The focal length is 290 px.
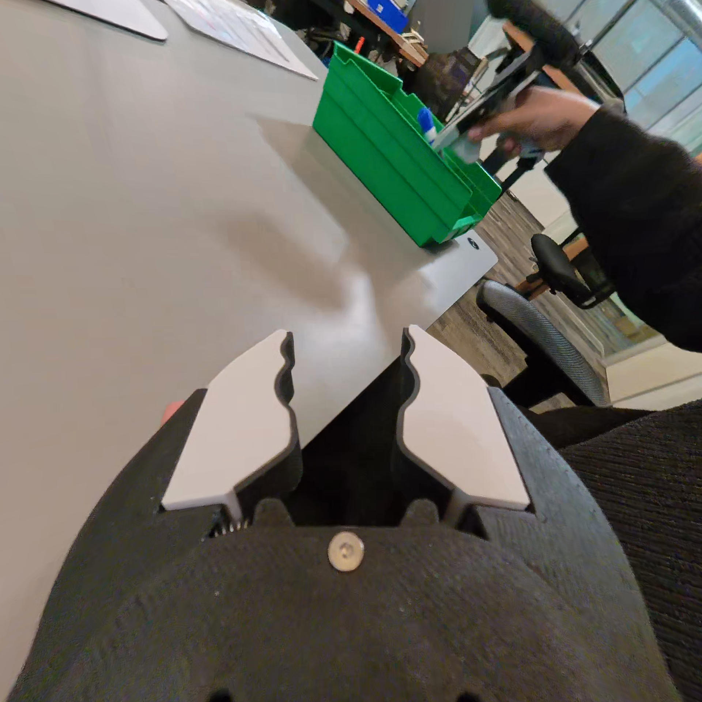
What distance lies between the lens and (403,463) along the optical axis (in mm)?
71

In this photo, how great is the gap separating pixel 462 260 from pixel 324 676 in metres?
0.570

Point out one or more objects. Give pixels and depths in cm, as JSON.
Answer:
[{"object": "grey table", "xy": [152, 190], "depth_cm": 23.2}, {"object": "held marker", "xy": [425, 117], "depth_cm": 46.2}, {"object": "green bin", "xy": [391, 163], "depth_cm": 42.3}, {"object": "printed sheet", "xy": [243, 34], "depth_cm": 51.7}, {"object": "white mat", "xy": [114, 15], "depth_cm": 32.2}]

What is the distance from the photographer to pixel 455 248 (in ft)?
1.802

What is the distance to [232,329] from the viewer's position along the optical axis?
20.6 cm

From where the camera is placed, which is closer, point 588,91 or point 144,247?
point 144,247

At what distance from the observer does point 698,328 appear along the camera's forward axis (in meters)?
0.338

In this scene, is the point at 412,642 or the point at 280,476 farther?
the point at 280,476

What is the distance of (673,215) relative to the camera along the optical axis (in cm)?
32.8

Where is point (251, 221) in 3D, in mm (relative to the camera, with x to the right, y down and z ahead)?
(-94, -122, 277)

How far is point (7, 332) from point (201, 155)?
234 millimetres

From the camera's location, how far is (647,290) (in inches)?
14.40

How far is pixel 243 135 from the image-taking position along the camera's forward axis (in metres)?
0.347

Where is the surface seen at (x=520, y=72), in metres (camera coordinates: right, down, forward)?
(0.199, -0.328, 0.347)

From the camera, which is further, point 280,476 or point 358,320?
point 358,320

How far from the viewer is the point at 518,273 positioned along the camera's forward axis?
340.8 centimetres

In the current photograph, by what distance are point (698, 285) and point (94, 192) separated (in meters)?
0.574

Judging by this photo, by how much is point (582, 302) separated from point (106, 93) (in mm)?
2587
